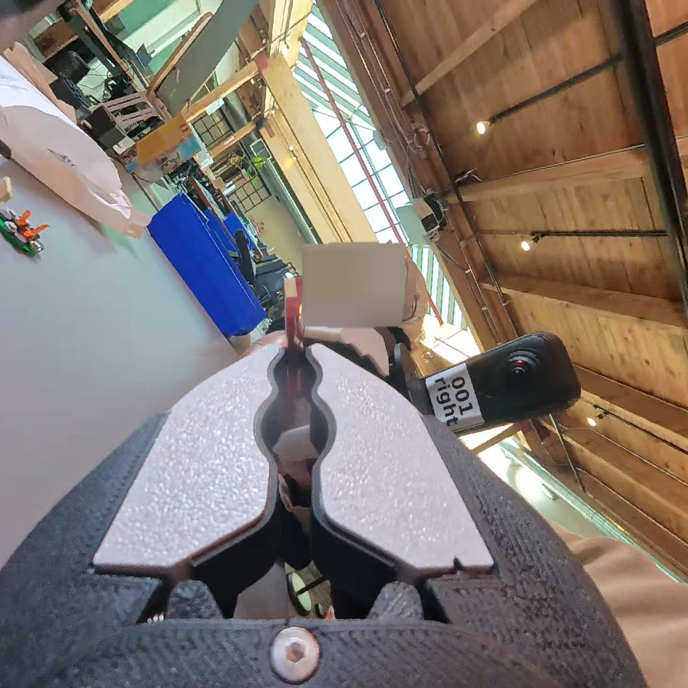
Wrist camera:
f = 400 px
distance camera the surface at column 531, row 221
Options: 4.648m | 2.480m
4.648m
Please report the distance between the lens and the surface at column 181, row 79.
Options: 0.265m | 2.037m | 0.524m | 1.033m
1.033m
please estimate depth for the surface at column 126, row 303
Options: 0.793m | 0.374m
0.374m
Work out how far the surface at column 106, row 397 is from the surface at column 126, row 303.
Options: 0.157m | 0.308m | 0.079m | 0.608m
0.157m
How far does the camera sit from the surface at column 106, row 397?
Options: 0.247m | 0.522m
0.247m
Distance from camera: which is greater, the surface at column 479, row 419 or the surface at column 586, row 159?
Options: the surface at column 479, row 419 | the surface at column 586, row 159
the surface at column 586, row 159
What depth does the camera see the surface at column 122, row 70 at?
Options: 2.966m | 1.431m
2.966m
Length of the straight line joining the surface at column 181, row 79 and the surface at column 122, row 70?
Options: 1.515m | 0.867m | 2.648m | 4.627m
2.648m
